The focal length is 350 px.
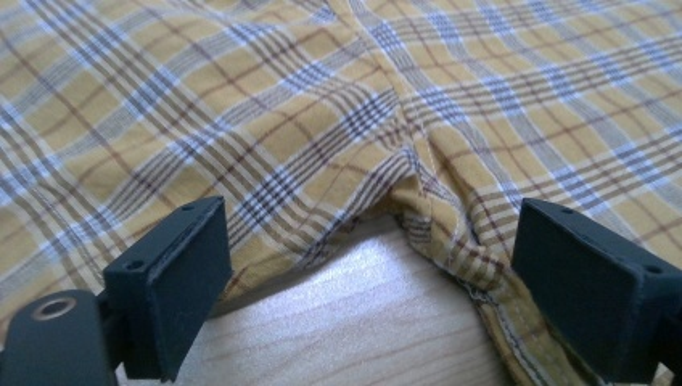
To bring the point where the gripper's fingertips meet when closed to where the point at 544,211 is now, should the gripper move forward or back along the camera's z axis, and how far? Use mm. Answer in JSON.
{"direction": "back", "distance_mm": 33}

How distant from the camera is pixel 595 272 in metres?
0.067

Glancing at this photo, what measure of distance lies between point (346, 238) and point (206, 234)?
48mm

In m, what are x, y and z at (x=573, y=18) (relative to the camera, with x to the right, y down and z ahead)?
(0.118, -0.089, 0.176)

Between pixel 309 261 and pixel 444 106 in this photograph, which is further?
pixel 444 106

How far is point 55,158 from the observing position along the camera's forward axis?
0.397 feet

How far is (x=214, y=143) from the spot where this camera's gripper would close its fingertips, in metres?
0.056

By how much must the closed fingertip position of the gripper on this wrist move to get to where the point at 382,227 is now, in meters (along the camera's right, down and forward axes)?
(0.004, 0.004, 0.003)

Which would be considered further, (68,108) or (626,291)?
(68,108)

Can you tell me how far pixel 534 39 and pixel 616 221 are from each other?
3.74 inches

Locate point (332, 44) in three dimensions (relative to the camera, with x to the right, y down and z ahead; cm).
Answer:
(-0.4, -6.2, 14.4)

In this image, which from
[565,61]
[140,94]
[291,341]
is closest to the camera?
[291,341]

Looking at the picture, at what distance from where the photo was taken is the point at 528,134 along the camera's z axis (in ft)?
0.448

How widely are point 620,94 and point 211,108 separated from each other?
0.566 feet

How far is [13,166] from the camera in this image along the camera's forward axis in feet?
0.390

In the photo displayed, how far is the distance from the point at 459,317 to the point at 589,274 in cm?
4.4

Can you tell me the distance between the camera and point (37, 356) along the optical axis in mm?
50

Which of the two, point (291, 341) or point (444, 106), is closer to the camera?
point (291, 341)

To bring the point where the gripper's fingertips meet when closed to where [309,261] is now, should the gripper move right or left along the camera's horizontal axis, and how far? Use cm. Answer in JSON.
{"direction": "left", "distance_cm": 1.9}

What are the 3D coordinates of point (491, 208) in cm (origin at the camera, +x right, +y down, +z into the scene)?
(4.7, 0.5, 11.0)

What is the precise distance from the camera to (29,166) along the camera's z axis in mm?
119

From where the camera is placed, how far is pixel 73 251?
10.3 cm

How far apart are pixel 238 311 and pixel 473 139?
9.6 cm

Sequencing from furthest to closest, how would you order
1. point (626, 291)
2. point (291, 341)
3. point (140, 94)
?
point (140, 94), point (291, 341), point (626, 291)

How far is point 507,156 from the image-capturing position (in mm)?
128

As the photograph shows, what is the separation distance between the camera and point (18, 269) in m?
0.099

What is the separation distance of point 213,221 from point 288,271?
34 millimetres
